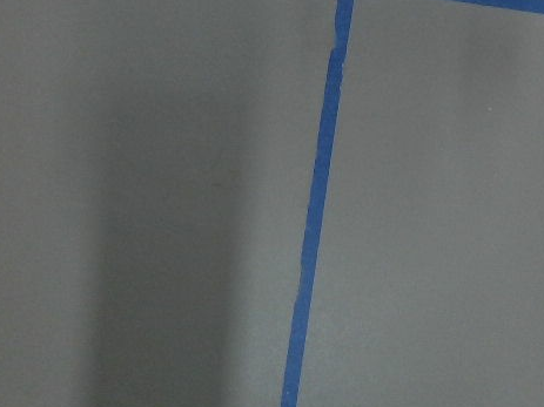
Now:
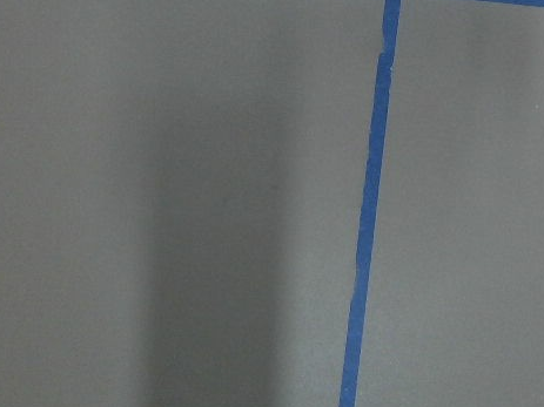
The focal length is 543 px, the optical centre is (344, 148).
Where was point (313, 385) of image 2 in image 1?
[253, 388]
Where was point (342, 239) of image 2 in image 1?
[287, 240]
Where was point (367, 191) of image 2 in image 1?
[314, 191]
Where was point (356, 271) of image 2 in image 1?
[301, 272]
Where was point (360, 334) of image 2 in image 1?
[303, 337]
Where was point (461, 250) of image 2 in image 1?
[408, 253]
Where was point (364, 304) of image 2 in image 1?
[308, 306]
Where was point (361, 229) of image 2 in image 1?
[307, 229]
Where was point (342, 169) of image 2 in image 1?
[289, 167]
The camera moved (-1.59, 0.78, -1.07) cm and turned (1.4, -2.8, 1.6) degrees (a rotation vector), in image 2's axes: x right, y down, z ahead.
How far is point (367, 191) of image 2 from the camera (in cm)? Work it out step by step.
Same point in image 1: (314, 191)
Lens distortion: small
With the camera's turn undone = (314, 191) rotated by (-1.4, 2.8, -1.6) degrees = (342, 205)
Disparity in x = 342 - 367 = -25 px
Pixels from centre = 342 - 344 = -2 px
Depth = (focal length · move right - pixels from centre · move ahead) / disparity = (543 · (-1.59) - (-2) · (-1.07)) / (-25) = (-863.37 - 2.14) / (-25) = -865.51 / (-25) = 34.6 cm
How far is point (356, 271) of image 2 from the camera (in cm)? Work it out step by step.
Same point in image 1: (301, 272)
Lens distortion: small
With the camera's turn undone = (301, 272) rotated by (-1.4, 2.8, -1.6) degrees = (331, 286)
Disparity in x = 331 - 356 = -25 px
Pixels from centre = 331 - 344 = -13 px
Depth = (focal length · move right - pixels from centre · move ahead) / disparity = (543 · (-1.59) - (-13) · (-1.07)) / (-25) = (-863.37 - 13.91) / (-25) = -877.28 / (-25) = 35.1 cm
